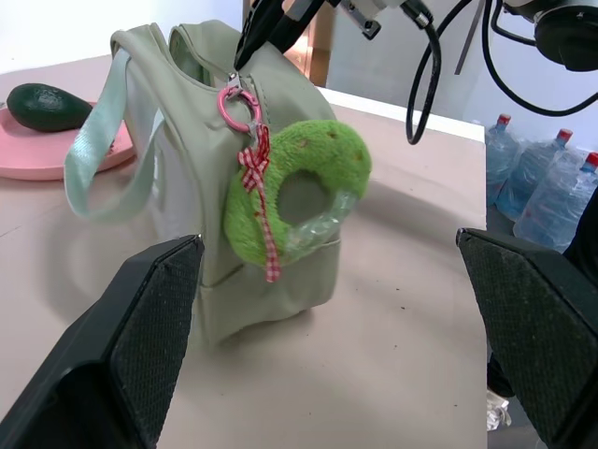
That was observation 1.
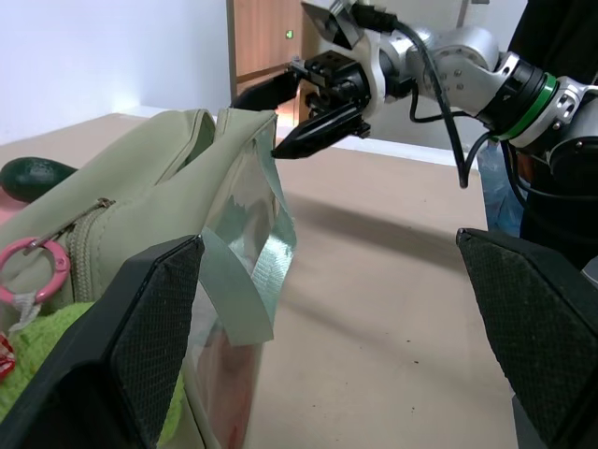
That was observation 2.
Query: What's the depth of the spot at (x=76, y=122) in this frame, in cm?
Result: 79.1 centimetres
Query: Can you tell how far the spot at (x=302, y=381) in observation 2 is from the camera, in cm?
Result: 25.0 centimetres
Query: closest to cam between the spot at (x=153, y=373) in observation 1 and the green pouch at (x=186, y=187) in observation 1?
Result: The spot at (x=153, y=373) in observation 1
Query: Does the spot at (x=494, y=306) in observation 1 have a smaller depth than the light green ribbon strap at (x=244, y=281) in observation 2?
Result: Yes
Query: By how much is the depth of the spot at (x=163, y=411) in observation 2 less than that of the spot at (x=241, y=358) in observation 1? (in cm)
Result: 16.0 centimetres
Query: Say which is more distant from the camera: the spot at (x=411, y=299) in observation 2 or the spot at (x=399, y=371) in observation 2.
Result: The spot at (x=411, y=299) in observation 2
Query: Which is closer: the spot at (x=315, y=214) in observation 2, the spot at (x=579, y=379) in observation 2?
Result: The spot at (x=579, y=379) in observation 2
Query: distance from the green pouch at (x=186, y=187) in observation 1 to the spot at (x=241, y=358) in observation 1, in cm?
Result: 11.9 centimetres
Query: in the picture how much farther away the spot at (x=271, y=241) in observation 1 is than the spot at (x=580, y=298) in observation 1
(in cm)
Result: 10.9 centimetres
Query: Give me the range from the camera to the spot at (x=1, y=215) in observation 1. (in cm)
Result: 31.9 centimetres
